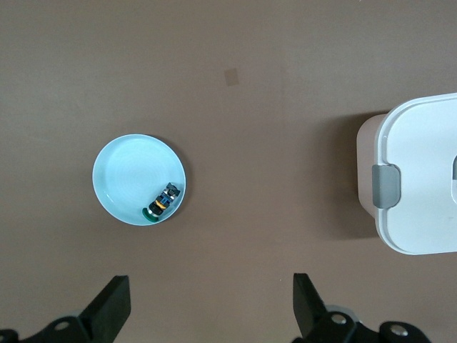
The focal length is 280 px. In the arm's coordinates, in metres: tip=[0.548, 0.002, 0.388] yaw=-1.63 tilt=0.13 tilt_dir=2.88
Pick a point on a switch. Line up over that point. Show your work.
Switch: pixel (163, 201)
Going straight down, the gripper lands at: (230, 163)
Offset right in the picture ~ -0.129 m
Offset up in the picture ~ -0.067 m
Picture right, in the arm's axes = (cos(yaw), sin(yaw)) = (cos(-1.63), sin(-1.63)) = (-0.059, -0.998)
Picture up, in the arm's axes = (-sin(yaw), cos(yaw)) = (0.998, -0.059)
Move = offset right * picture right + offset up * picture up = -0.129 * (-0.059, -0.998) + (-0.067) * (0.998, -0.059) = (-0.059, 0.133) m
New position = tip + move = (0.548, 0.002) + (-0.059, 0.133) = (0.489, 0.135) m
Distance to move = sqrt((-0.059)**2 + 0.133**2) = 0.145 m
Lined up already (within 0.02 m)? 0.145 >= 0.02, so no
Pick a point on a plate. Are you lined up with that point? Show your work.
Plate: pixel (128, 171)
Going straight down, the gripper lands at: (230, 163)
Offset right in the picture ~ -0.207 m
Offset up in the picture ~ -0.014 m
Picture right, in the arm's axes = (cos(yaw), sin(yaw)) = (cos(-1.63), sin(-1.63)) = (-0.059, -0.998)
Picture up, in the arm's axes = (-sin(yaw), cos(yaw)) = (0.998, -0.059)
Move = offset right * picture right + offset up * picture up = -0.207 * (-0.059, -0.998) + (-0.014) * (0.998, -0.059) = (-0.002, 0.207) m
New position = tip + move = (0.548, 0.002) + (-0.002, 0.207) = (0.546, 0.209) m
Distance to move = sqrt((-0.002)**2 + 0.207**2) = 0.207 m
Lined up (within 0.02 m)? 0.207 >= 0.02, so no
